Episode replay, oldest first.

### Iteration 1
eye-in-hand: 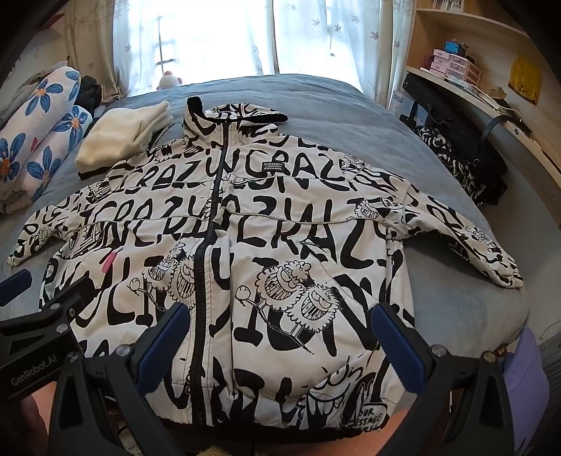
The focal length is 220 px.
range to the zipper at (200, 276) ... 237 millimetres

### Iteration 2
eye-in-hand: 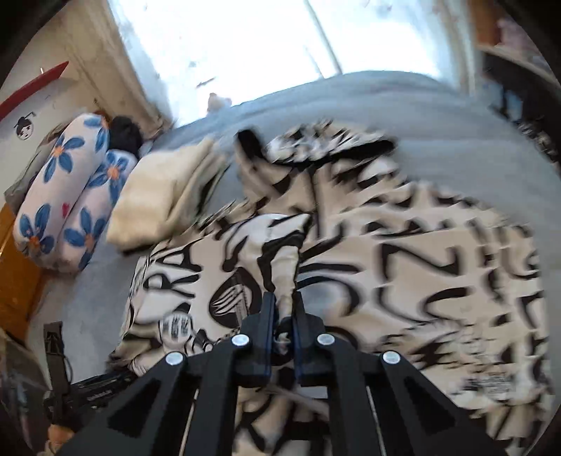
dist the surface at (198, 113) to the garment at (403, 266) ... 1435 millimetres
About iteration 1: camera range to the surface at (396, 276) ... 258 millimetres
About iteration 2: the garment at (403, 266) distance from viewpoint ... 221 millimetres
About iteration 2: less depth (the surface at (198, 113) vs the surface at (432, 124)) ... The surface at (432, 124)
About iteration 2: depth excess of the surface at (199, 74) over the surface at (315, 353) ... 884 millimetres
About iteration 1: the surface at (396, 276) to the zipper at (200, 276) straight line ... 253 millimetres
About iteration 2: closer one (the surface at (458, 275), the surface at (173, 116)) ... The surface at (458, 275)
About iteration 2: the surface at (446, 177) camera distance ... 279 millimetres
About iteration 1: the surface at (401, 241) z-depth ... 306 millimetres
